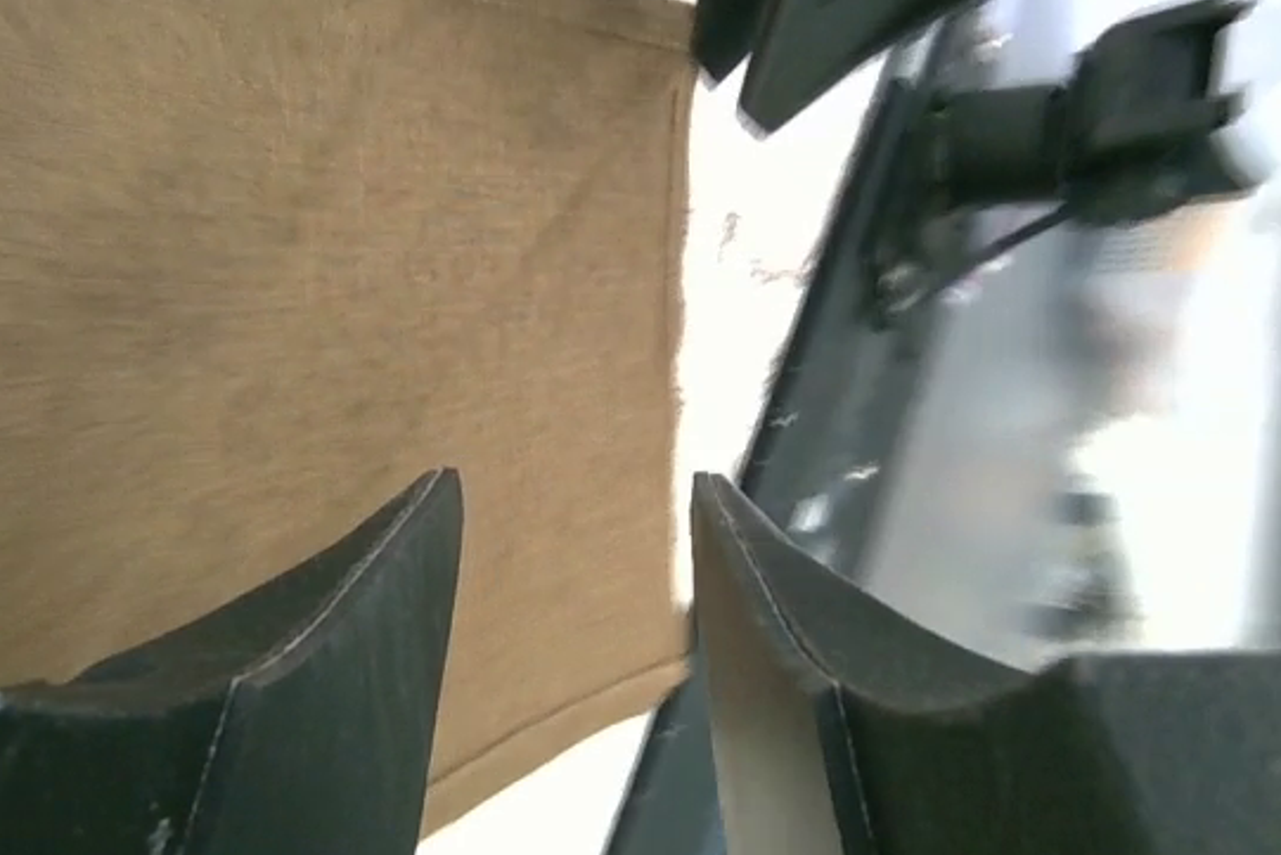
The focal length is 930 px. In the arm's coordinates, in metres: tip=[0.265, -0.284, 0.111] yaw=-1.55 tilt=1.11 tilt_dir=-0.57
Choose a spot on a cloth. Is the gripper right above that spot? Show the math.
Cloth: pixel (268, 197)
Spot straight below the gripper: (280, 450)
Error right in the picture ~ -0.005 m
Error up in the picture ~ 0.056 m
Picture right, in the arm's axes = (cos(yaw), sin(yaw)) = (cos(-1.55), sin(-1.55)) = (0.021, -1.000)
Picture up, in the arm's axes = (-sin(yaw), cos(yaw)) = (1.000, 0.021)
Move = error right * picture right + error up * picture up = -0.005 * (0.021, -1.000) + 0.056 * (1.000, 0.021) = (0.056, 0.006) m
Goal = tip + move = (0.265, -0.284) + (0.056, 0.006) = (0.321, -0.278) m
Distance to move = sqrt(0.056**2 + 0.006**2) = 0.056 m
Lined up (within 0.02 m)? 0.056 >= 0.02, so no
